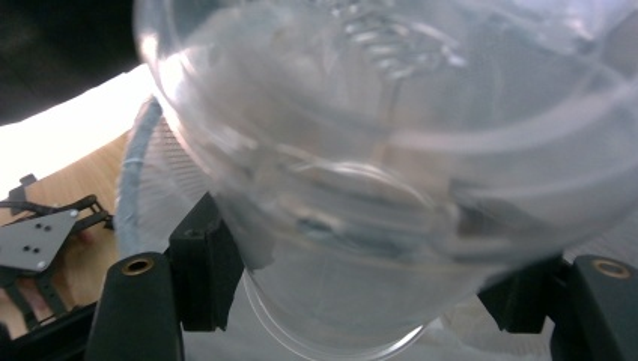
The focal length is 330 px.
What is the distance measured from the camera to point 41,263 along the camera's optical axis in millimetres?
290

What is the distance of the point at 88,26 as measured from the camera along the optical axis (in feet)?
3.576

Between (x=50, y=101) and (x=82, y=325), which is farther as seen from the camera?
(x=50, y=101)

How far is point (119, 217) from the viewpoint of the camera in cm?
13.1

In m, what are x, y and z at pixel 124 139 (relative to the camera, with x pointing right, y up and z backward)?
(-0.301, 0.063, -0.504)

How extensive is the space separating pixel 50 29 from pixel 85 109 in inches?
9.97

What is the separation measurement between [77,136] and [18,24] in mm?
356

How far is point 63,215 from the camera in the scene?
12.32 inches

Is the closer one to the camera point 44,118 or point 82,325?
point 82,325

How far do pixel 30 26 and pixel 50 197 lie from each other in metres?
0.883

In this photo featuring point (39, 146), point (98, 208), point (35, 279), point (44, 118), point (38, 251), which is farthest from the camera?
point (44, 118)

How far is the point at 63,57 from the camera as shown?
43.06 inches

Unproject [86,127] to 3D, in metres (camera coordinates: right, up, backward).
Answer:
(-0.752, 0.172, -1.053)

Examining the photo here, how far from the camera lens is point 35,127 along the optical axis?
1.033 meters

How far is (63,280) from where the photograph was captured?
1.301ft

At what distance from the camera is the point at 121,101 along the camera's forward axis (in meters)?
1.134

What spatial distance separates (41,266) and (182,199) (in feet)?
0.761
